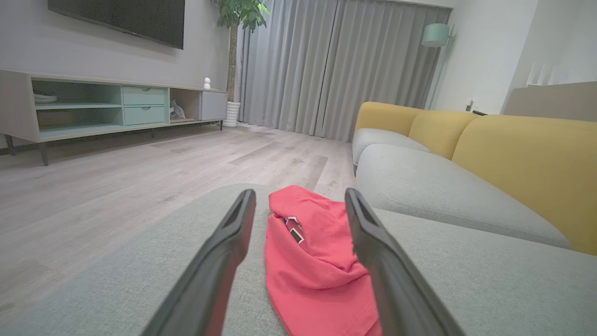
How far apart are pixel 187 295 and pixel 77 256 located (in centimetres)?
98.3

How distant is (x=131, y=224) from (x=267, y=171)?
3.114 ft

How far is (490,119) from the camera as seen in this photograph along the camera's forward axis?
4.188ft

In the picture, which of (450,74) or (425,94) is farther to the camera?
(425,94)

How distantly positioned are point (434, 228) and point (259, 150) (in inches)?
78.53

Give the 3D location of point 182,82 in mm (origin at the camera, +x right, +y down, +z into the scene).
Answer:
(-1321, -1096, 2567)

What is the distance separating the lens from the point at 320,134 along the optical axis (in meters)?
3.728

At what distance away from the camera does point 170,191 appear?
3.969 ft

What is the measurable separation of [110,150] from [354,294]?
2051mm

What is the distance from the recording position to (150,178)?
1.311 metres

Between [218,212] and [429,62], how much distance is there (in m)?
3.802

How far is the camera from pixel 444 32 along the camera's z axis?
255.9cm

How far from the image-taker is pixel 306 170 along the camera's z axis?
190.6cm

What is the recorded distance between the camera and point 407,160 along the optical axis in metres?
1.088

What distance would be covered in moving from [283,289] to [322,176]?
161.5 cm

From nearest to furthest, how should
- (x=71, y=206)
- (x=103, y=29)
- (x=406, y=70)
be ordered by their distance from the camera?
(x=71, y=206) < (x=103, y=29) < (x=406, y=70)

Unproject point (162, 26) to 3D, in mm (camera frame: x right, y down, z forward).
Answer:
(-1255, -1396, 2034)

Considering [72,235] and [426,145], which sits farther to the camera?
[426,145]

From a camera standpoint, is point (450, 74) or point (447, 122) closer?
point (447, 122)

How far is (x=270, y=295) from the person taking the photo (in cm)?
23.0

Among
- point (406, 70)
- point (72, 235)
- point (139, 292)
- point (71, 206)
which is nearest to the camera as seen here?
point (139, 292)

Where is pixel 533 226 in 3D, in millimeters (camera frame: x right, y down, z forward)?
(655, 133, 606)

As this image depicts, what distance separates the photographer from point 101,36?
1637mm
